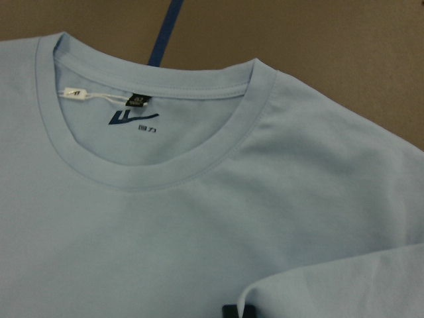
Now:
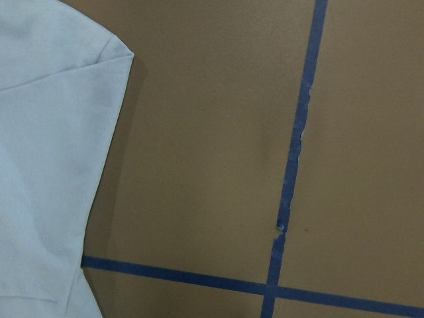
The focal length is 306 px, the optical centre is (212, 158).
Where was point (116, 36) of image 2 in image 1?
out of view
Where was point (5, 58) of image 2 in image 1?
[319, 197]
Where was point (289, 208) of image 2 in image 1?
out of view
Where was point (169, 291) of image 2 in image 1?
out of view
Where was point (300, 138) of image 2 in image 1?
out of view
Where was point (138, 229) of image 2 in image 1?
out of view
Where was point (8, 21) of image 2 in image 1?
[325, 152]
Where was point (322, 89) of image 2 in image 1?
out of view
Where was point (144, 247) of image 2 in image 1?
out of view
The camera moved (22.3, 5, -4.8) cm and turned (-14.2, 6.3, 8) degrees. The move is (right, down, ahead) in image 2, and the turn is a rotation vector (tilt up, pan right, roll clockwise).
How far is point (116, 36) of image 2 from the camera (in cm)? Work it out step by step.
Match in image 1: out of view, so can't triangulate
Depth ≈ 25.9 cm
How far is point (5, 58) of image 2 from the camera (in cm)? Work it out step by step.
Match in image 1: (319, 197)
Lens distortion: small
Corrected for the turn = (319, 197) rotated by (14.2, -6.3, -8) degrees = (282, 108)
Parallax in x = 282 - 5 = 277 px
Pixels from centre = 282 - 212 = 70 px
Depth = (focal length * move right - pixels from centre * move ahead) / parallax = (306 * 22.3 - 70 * (-4.8)) / 277 = (6823.8 - (-336)) / 277 = 7159.8 / 277 = 25.8 cm
